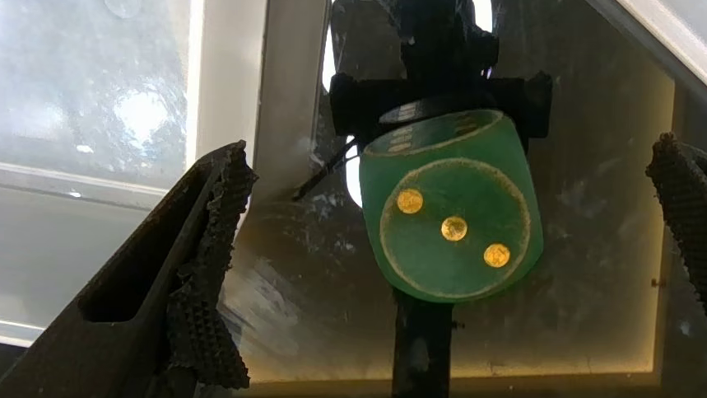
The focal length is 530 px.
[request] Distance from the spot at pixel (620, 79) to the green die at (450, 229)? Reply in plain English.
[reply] Roughly 8.6 centimetres in a straight line.
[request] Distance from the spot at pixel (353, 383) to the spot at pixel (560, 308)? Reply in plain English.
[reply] Roughly 9.5 centimetres in a straight line.
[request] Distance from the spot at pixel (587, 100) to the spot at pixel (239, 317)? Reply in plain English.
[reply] Roughly 16.4 centimetres in a straight line.
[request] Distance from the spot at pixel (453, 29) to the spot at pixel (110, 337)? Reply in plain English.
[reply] Roughly 14.2 centimetres in a straight line.
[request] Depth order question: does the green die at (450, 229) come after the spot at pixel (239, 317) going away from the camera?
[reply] no
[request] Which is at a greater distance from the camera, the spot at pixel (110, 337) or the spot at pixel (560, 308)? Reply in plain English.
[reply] My answer is the spot at pixel (560, 308).
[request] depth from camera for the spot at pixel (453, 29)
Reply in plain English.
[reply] Somewhere near 17.4 centimetres.
